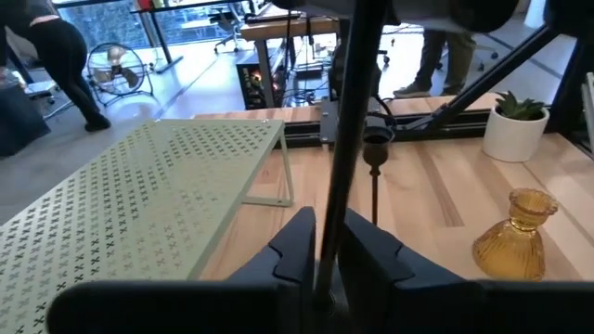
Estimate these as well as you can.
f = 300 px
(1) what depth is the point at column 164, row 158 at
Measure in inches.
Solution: 14.1 in.
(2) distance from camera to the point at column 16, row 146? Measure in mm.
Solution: 2729 mm.
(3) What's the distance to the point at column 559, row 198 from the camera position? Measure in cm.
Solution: 42.1 cm.
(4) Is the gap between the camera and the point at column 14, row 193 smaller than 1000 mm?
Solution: No.
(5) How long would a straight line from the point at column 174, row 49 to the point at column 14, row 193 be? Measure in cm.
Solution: 296.4 cm.
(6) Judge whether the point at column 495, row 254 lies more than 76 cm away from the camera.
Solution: No.
